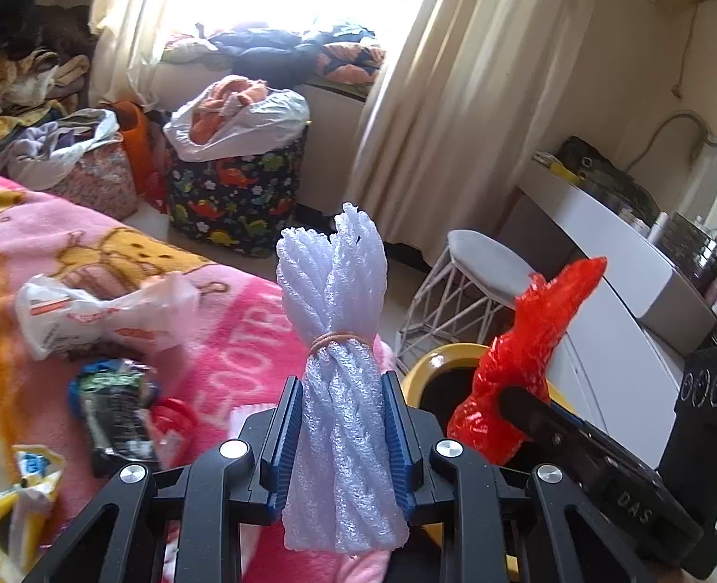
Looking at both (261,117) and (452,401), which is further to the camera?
(261,117)

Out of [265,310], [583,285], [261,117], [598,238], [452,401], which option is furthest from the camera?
[261,117]

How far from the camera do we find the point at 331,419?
107 millimetres

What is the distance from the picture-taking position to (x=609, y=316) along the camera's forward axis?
611mm

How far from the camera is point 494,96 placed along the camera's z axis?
1.046 metres

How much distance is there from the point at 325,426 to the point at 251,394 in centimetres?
17.1

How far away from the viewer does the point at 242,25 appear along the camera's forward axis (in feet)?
3.965

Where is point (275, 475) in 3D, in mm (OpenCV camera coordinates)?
(-20, 45, 72)

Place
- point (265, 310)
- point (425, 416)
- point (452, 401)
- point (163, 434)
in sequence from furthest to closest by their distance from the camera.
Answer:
point (452, 401), point (265, 310), point (163, 434), point (425, 416)

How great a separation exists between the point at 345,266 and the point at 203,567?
12.2 centimetres

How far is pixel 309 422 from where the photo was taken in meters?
0.108

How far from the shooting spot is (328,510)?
8.9cm

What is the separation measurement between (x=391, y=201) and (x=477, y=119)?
49.3 cm

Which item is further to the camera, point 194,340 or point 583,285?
point 194,340

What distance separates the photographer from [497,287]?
780 mm

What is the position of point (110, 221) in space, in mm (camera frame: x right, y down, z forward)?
(-330, -99, 355)

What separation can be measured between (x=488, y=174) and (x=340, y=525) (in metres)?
1.330

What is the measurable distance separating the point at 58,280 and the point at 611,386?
894mm

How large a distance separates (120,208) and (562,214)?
1651mm

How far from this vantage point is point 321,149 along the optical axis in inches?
52.20

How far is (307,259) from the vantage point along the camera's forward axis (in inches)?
5.81

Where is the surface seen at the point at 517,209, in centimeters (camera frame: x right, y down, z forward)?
(70.0, -36.4, 133.2)

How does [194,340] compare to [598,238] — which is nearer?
[194,340]
